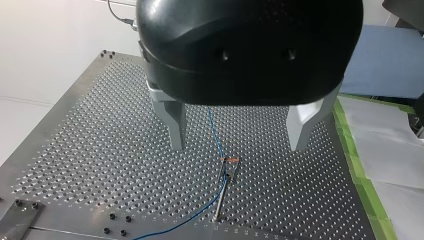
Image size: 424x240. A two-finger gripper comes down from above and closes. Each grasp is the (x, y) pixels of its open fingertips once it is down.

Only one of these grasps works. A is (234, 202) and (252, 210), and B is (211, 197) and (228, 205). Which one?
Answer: B

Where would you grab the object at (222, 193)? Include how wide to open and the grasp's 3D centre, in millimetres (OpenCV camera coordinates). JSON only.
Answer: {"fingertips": [[213, 198], [228, 203]], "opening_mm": 29, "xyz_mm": [10, 137, 581]}

